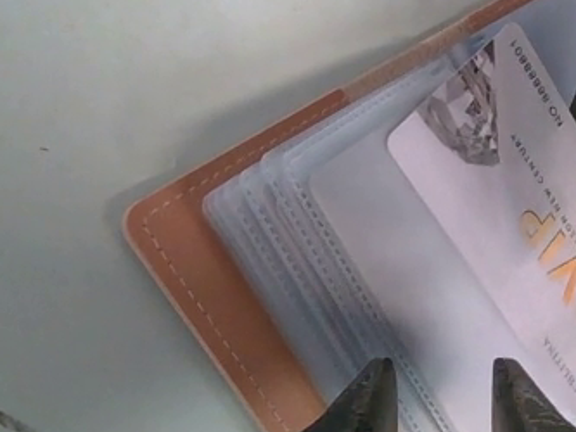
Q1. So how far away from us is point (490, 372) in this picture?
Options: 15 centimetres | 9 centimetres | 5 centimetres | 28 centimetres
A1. 15 centimetres

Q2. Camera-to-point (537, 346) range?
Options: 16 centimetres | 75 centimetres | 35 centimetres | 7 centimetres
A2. 16 centimetres

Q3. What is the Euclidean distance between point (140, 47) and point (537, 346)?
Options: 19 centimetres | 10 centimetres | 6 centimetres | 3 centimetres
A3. 10 centimetres

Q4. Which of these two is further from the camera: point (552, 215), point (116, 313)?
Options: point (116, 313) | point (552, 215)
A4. point (552, 215)

